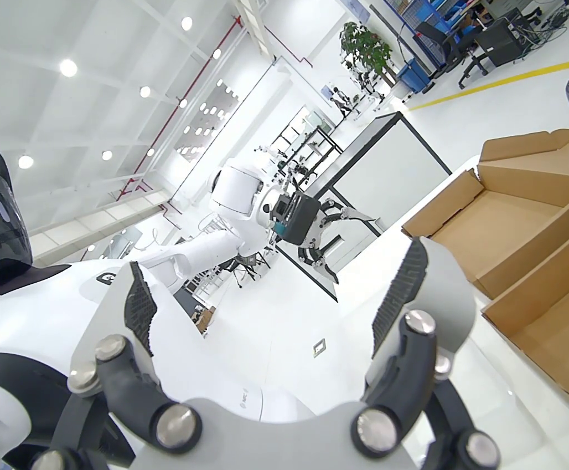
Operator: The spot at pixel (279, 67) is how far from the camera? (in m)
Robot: 5.52m
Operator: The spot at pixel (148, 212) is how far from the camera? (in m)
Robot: 5.81m
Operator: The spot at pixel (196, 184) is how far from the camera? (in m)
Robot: 5.88m
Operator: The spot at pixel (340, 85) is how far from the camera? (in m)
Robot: 5.51m
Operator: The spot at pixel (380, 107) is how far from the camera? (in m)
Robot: 4.75m
